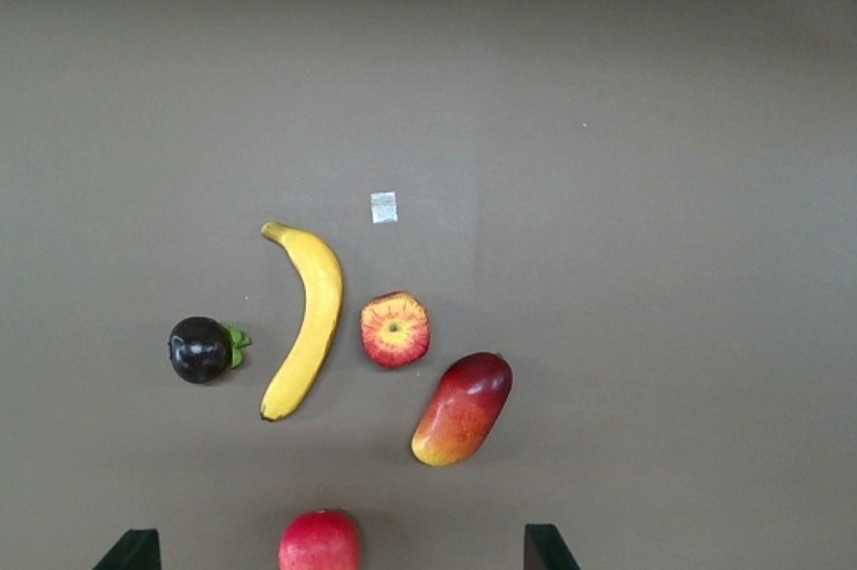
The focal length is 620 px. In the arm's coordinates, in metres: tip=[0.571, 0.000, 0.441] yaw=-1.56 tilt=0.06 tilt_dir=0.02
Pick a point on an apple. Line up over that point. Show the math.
Apple: at (395, 331)
Going straight down, the gripper lands at: (376, 366)
Error right in the image: about 0.019 m
Error up in the image: about 0.032 m
Image right, in the arm's axes = (cos(yaw), sin(yaw)) = (cos(-1.56), sin(-1.56)) = (0.011, -1.000)
Image up, in the arm's axes = (-sin(yaw), cos(yaw)) = (1.000, 0.011)
Move = error right * image right + error up * image up = 0.019 * (0.011, -1.000) + 0.032 * (1.000, 0.011) = (0.032, -0.019) m
Goal = tip + move = (0.571, 0.000) + (0.032, -0.019) = (0.603, -0.019) m
Length of the move = sqrt(0.032^2 + (-0.019)^2) = 0.037 m
Lined up to begin with (within 0.02 m)? 0.037 >= 0.02, so no
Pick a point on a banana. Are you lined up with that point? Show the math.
Banana: at (311, 319)
Going straight down, the gripper lands at: (376, 366)
Error right in the image: about -0.059 m
Error up in the image: about 0.044 m
Image right, in the arm's axes = (cos(yaw), sin(yaw)) = (cos(-1.56), sin(-1.56)) = (0.011, -1.000)
Image up, in the arm's axes = (-sin(yaw), cos(yaw)) = (1.000, 0.011)
Move = error right * image right + error up * image up = -0.059 * (0.011, -1.000) + 0.044 * (1.000, 0.011) = (0.043, 0.059) m
Goal = tip + move = (0.571, 0.000) + (0.043, 0.059) = (0.614, 0.059) m
Length of the move = sqrt(0.043^2 + 0.059^2) = 0.073 m
Lined up (within 0.02 m)? 0.073 >= 0.02, so no
